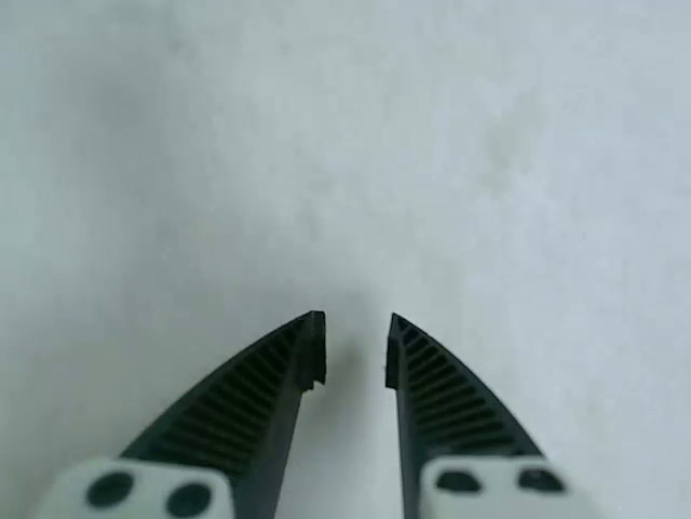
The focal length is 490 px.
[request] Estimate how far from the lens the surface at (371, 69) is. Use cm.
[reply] About 15.1 centimetres.
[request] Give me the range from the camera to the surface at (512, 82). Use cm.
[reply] Maybe 14.8 centimetres.
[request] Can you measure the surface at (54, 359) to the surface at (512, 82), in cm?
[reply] ~16.0 centimetres
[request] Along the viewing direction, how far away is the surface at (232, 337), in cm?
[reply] Looks like 14.3 centimetres.
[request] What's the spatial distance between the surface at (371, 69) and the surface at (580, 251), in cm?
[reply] Just about 8.3 centimetres.
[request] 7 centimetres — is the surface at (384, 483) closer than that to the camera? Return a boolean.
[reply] false
